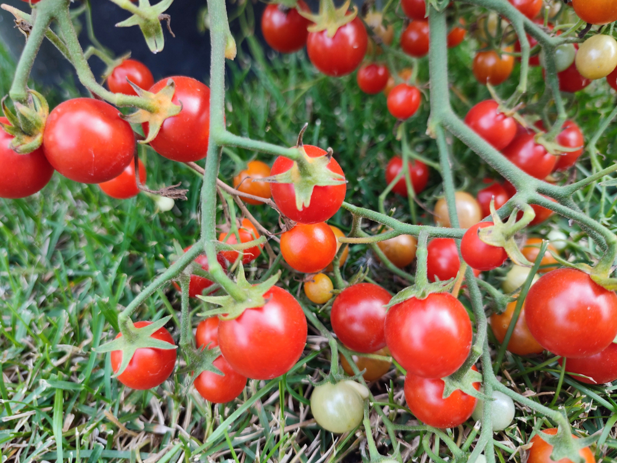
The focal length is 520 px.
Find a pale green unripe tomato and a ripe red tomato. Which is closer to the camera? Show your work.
Pale green unripe tomato: at (339, 405), depth ≈ 17.3 cm
Ripe red tomato: at (265, 337), depth ≈ 14.2 cm
Compare the depths: 14.2 < 17.3
Closer: ripe red tomato
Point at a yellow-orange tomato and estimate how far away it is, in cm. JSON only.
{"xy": [250, 183], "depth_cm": 22.7}
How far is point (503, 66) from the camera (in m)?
0.245
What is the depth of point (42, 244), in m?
0.254
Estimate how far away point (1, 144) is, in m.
0.147
